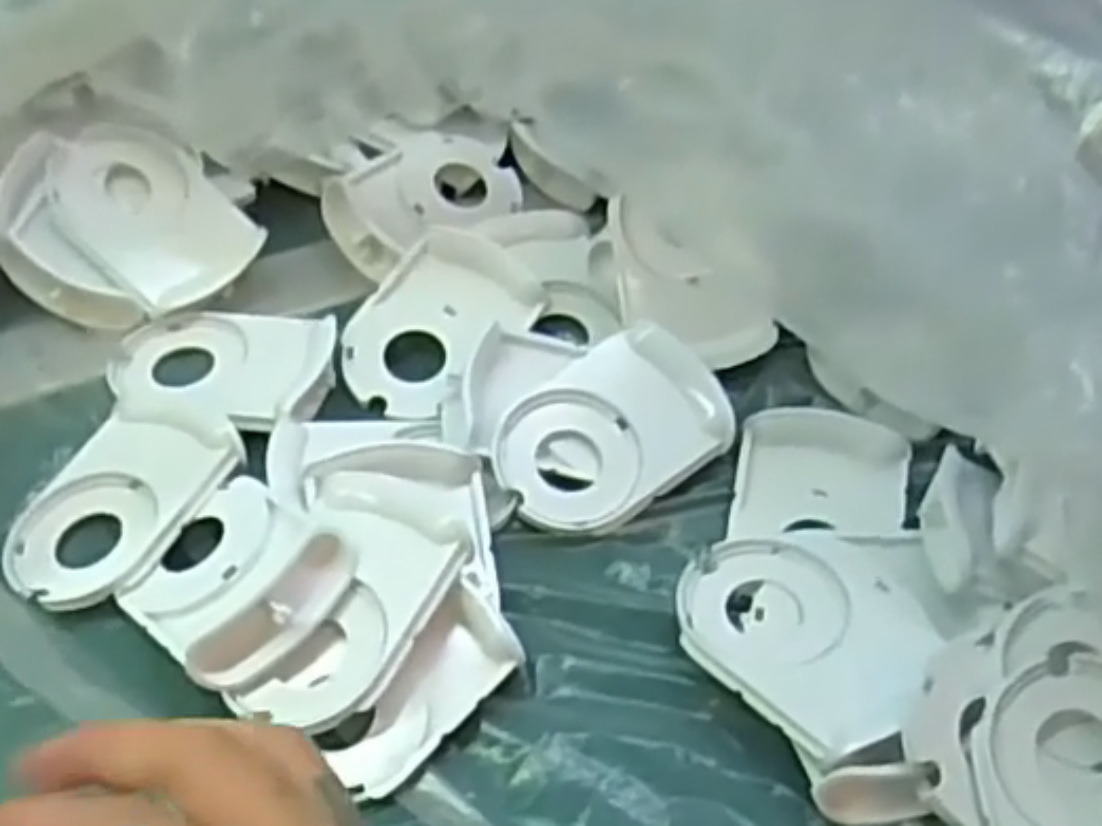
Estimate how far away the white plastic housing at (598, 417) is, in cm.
42.7
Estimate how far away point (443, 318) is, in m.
0.45
